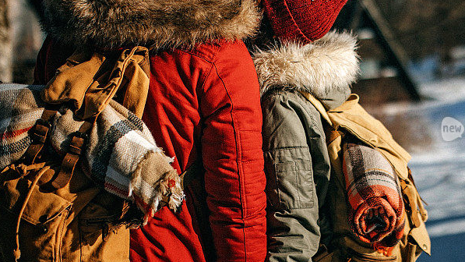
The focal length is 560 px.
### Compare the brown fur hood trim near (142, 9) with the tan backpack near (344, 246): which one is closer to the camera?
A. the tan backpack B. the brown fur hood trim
B

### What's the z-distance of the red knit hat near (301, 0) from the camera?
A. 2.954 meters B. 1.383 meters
B

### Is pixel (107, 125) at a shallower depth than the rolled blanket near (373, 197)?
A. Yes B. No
A

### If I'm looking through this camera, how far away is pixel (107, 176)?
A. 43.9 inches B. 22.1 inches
A

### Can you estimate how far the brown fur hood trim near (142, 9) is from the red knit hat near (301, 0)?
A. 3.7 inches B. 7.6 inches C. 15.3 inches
C

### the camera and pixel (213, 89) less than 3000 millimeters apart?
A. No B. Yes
B

